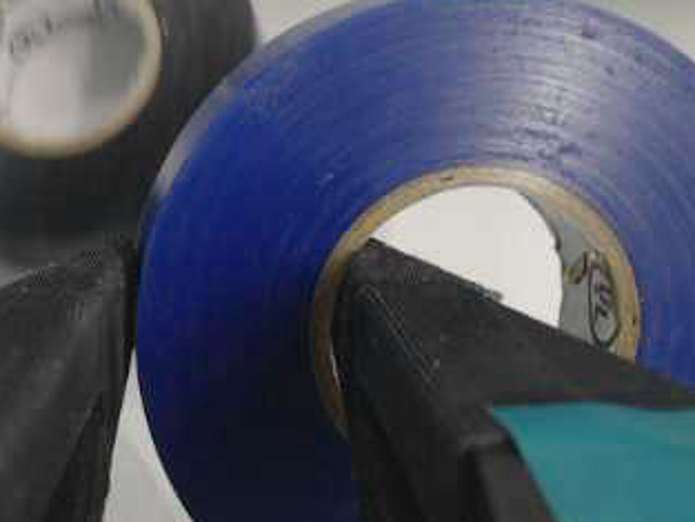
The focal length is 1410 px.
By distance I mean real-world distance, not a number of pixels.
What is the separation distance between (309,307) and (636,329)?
31mm

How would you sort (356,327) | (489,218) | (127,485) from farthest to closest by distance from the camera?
(489,218) > (127,485) > (356,327)

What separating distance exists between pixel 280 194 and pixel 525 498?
5.9 cm

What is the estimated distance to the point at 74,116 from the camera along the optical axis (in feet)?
0.826

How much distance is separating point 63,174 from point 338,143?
11.7cm

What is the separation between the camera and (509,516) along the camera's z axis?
7.4 cm

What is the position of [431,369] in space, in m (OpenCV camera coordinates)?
(0.005, 0.007, 0.093)

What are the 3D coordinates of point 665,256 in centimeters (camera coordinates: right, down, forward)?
(2.9, 0.0, 13.5)

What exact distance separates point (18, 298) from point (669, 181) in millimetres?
60

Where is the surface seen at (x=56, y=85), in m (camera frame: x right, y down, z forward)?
(-0.052, -0.032, 0.251)

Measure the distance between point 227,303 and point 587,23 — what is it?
4.1 centimetres

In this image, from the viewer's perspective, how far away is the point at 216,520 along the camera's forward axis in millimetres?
135

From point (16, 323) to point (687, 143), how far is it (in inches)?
2.52

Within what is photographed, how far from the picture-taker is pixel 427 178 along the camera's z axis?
0.131 meters

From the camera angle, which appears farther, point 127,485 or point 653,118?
point 127,485

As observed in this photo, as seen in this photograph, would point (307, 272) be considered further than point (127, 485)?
No

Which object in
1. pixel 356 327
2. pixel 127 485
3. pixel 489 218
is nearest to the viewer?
pixel 356 327

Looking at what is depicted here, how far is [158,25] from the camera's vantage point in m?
0.241

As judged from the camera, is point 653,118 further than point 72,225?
No

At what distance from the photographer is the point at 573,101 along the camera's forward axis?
0.131 meters

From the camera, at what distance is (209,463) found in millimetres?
133

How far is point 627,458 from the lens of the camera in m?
0.077

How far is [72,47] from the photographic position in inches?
9.87
